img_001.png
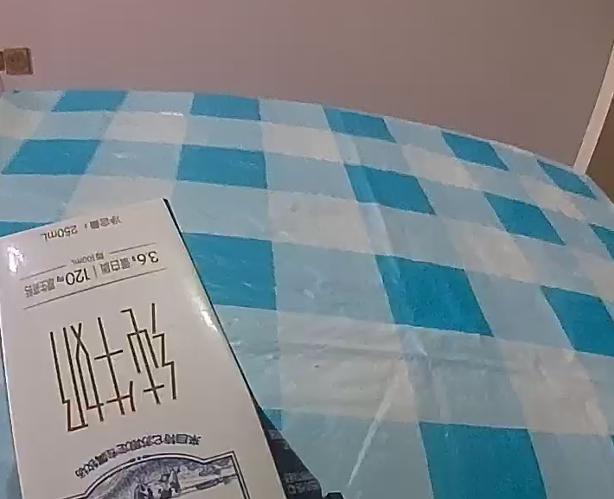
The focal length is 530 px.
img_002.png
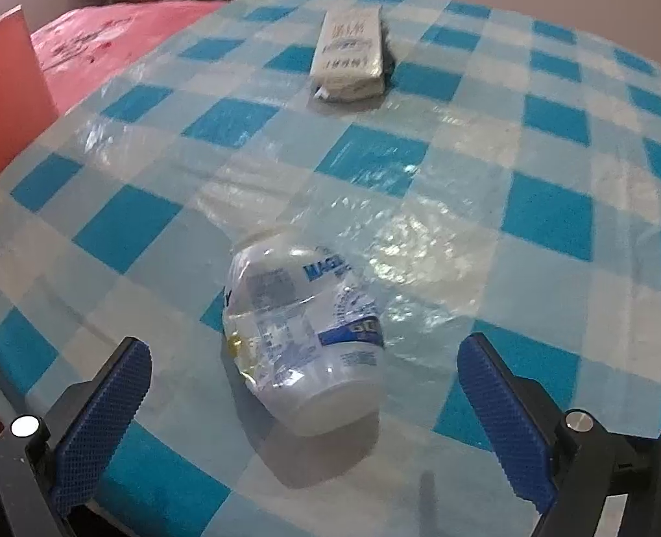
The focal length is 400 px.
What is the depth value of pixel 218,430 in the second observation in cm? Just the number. 14.8
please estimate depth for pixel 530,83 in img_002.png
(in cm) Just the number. 29.3
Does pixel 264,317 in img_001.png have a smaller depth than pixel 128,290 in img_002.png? no
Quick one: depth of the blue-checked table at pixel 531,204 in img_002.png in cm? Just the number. 21.0
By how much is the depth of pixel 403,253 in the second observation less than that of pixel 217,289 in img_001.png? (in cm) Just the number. 4.8
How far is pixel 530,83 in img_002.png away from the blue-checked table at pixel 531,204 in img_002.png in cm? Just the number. 16.0
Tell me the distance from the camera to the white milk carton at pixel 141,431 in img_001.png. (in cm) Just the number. 10.1
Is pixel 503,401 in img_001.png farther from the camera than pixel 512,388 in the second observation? yes
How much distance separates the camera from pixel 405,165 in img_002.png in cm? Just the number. 23.3
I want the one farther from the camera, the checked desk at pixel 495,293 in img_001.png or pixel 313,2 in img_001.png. pixel 313,2 in img_001.png
